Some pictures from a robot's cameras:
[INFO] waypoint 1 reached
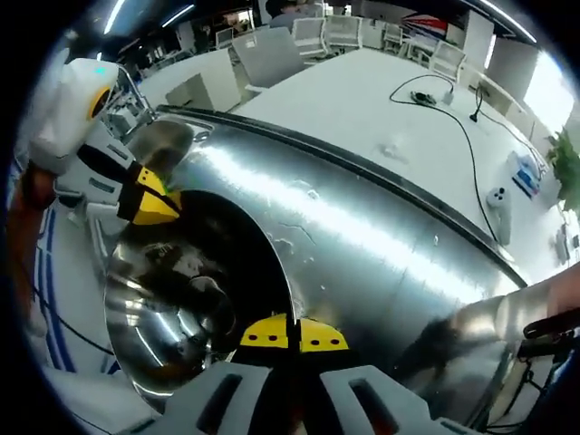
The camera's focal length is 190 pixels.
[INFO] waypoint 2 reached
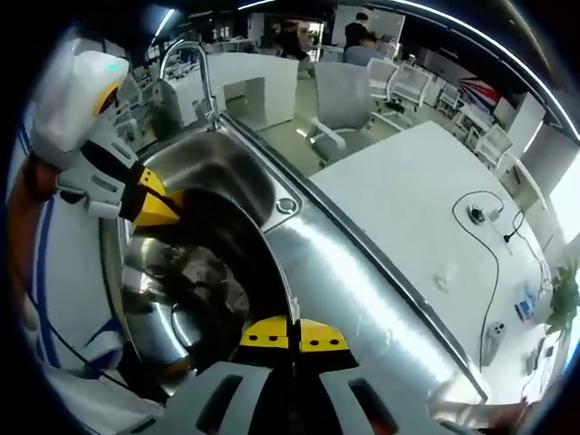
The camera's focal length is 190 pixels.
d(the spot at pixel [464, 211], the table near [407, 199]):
27.1 cm
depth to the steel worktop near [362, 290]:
28.0 cm
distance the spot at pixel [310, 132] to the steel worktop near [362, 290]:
102.9 cm
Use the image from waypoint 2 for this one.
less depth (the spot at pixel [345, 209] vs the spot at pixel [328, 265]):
The spot at pixel [328, 265]
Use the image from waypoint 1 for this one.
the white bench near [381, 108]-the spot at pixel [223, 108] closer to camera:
The white bench near [381, 108]
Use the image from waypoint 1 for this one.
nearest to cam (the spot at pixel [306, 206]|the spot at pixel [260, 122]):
The spot at pixel [306, 206]
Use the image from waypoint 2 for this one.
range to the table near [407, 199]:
45.9 cm
